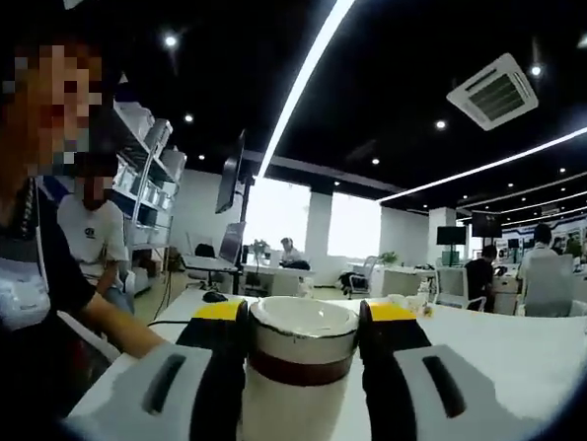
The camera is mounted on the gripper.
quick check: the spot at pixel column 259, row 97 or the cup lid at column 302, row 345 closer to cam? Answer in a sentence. Out of the spot at pixel column 259, row 97 and the cup lid at column 302, row 345, closest to the camera is the cup lid at column 302, row 345.
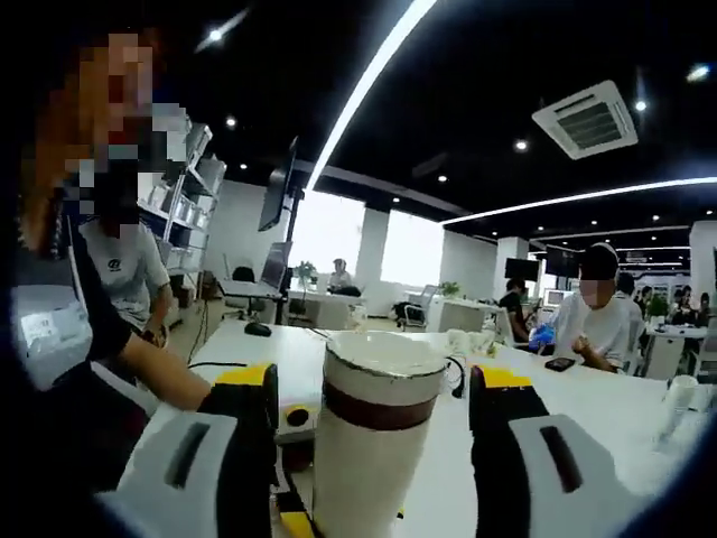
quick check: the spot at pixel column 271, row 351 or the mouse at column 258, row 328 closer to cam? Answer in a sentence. Out of the spot at pixel column 271, row 351 and the mouse at column 258, row 328, closest to the camera is the spot at pixel column 271, row 351.
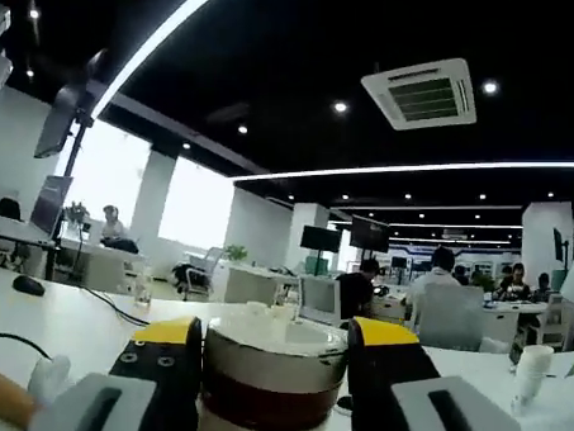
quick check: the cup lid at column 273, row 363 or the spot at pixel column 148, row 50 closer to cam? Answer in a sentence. Out of the cup lid at column 273, row 363 and the spot at pixel column 148, row 50, closest to the camera is the cup lid at column 273, row 363.
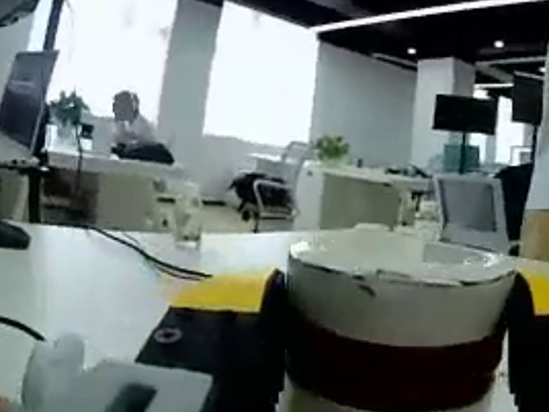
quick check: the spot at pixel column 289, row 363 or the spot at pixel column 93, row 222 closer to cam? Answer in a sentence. Out of the spot at pixel column 289, row 363 and the spot at pixel column 93, row 222, closest to the camera is the spot at pixel column 289, row 363.
